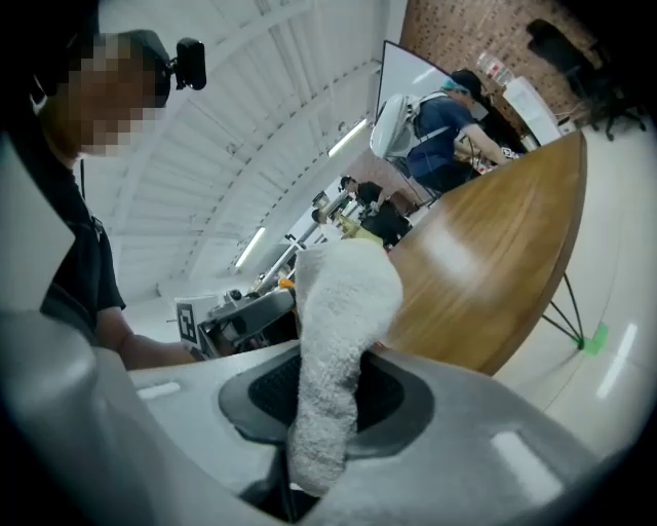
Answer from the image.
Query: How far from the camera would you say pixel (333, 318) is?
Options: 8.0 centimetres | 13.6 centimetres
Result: 8.0 centimetres
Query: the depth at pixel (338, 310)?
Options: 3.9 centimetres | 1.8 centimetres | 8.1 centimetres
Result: 8.1 centimetres
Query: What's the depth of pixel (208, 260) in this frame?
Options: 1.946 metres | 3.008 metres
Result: 3.008 metres
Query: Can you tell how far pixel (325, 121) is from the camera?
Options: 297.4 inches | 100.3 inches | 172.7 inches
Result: 100.3 inches
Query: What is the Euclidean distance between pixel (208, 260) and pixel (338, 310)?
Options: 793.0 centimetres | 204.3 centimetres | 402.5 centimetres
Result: 402.5 centimetres
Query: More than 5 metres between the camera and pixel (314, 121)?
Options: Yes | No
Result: No
